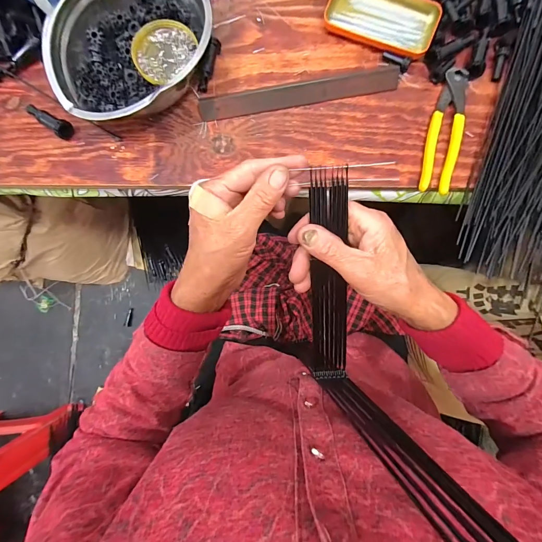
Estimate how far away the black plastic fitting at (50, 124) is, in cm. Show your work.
Opposite edges: (28, 104), (72, 137)
Actual size across the view ≈ 7.4 cm
Apparent size = √((72 − 28)² + (137 − 104)²) = 55 px
Focal length ≈ 310 px
Distance from the camera = focal length × actual size / apparent size = 310 × 7.4 / 55 = 41.7 cm
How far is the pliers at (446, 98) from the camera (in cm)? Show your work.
Opposite edges: (460, 69), (438, 192)
Actual size across the view ≈ 16.3 cm
Apparent size = √((460 − 438)² + (192 − 69)²) = 125 px
Distance from the camera = focal length × actual size / apparent size = 310 × 16.3 / 125 = 40.4 cm
